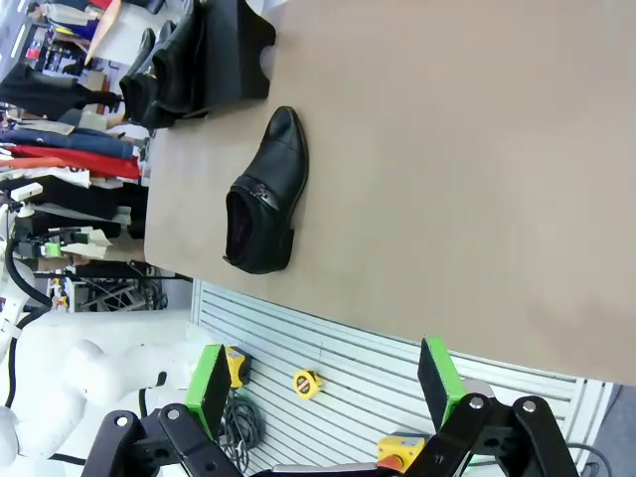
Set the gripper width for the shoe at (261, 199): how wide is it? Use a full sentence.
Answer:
A grasp on the shoe at (261, 199) requires a jaw opening of about 103 millimetres.
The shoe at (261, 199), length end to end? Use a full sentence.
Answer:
In real life, the shoe at (261, 199) is about 275 millimetres long.
